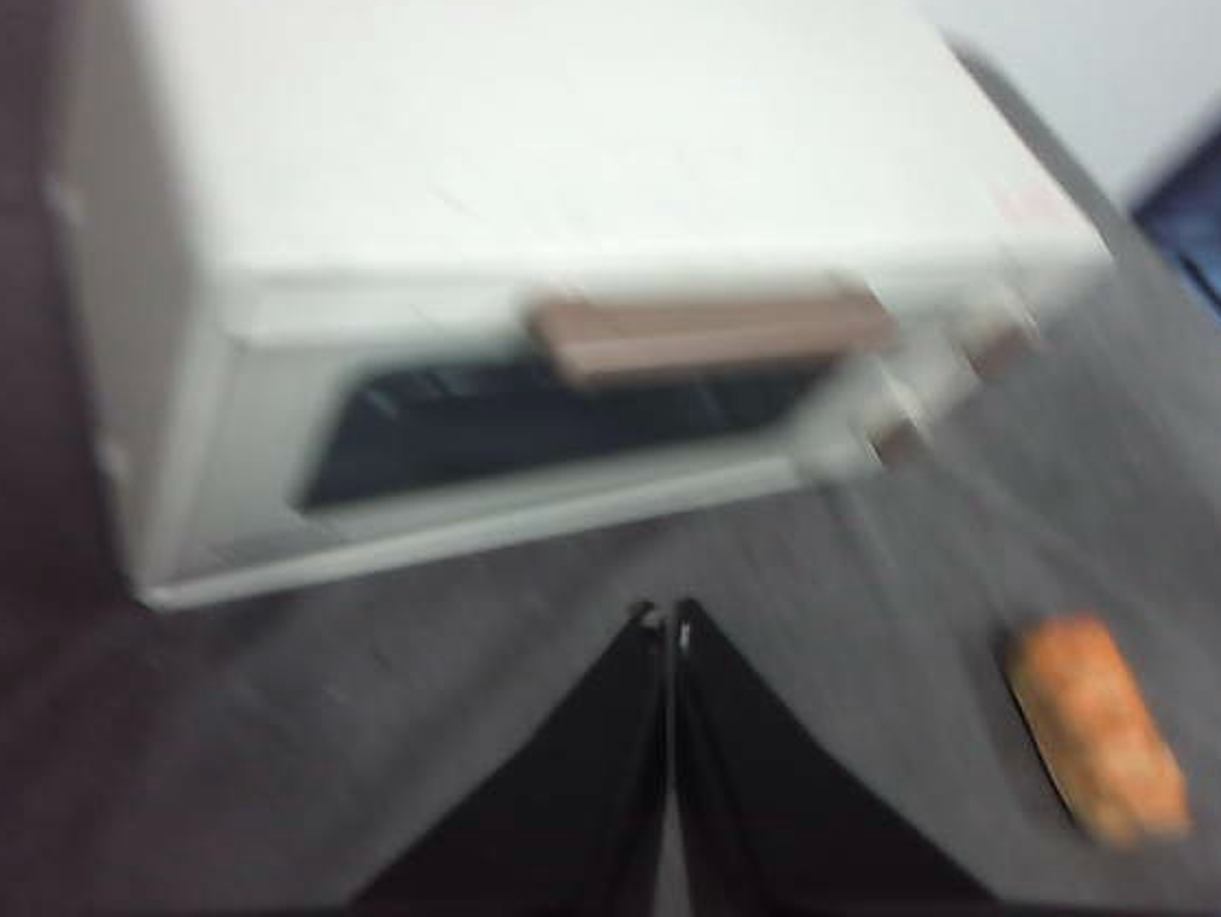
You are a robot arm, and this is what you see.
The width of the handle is 2cm.
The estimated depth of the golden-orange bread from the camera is 47cm.
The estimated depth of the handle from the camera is 27cm.
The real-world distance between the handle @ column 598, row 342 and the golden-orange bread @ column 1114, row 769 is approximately 36cm.
